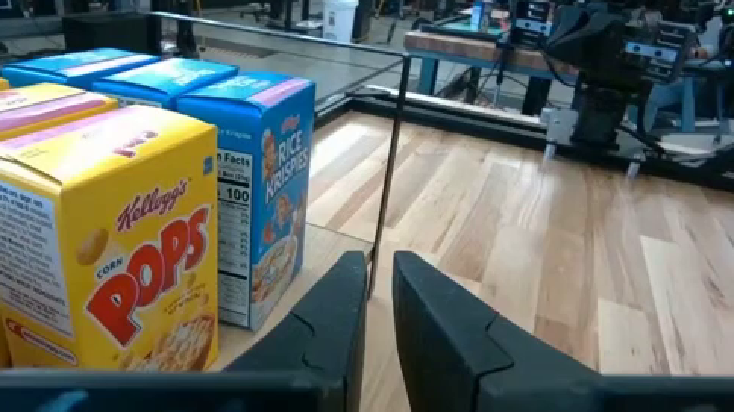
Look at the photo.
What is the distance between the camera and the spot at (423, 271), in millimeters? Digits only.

94

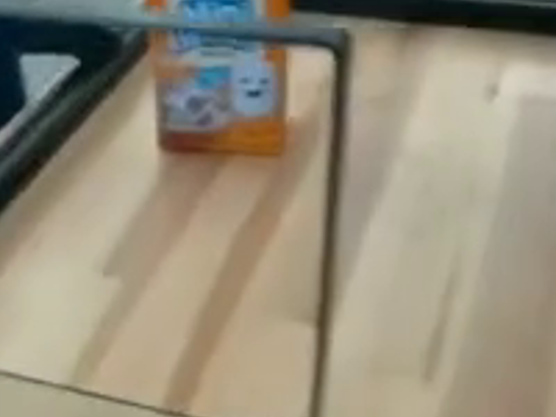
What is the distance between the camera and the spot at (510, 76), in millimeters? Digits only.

594

